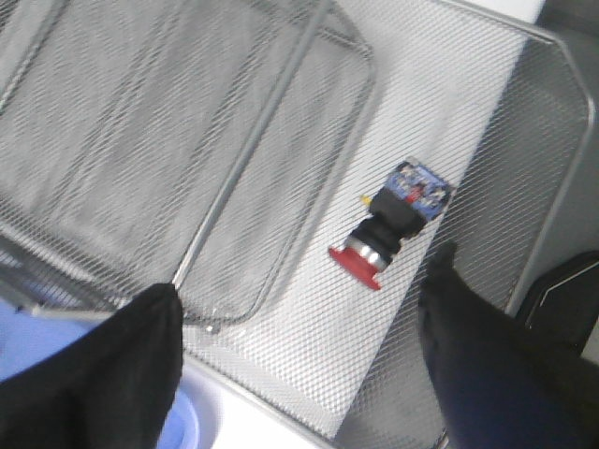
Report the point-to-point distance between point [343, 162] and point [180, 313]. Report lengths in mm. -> 295 millimeters
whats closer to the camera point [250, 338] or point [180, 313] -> Point [180, 313]
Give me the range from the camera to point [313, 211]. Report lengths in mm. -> 391 millimeters
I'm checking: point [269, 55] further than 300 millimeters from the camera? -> Yes
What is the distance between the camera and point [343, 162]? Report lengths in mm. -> 389 millimeters
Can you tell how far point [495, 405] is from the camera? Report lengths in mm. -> 81 millimeters
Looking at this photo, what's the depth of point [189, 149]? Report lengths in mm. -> 401 millimeters
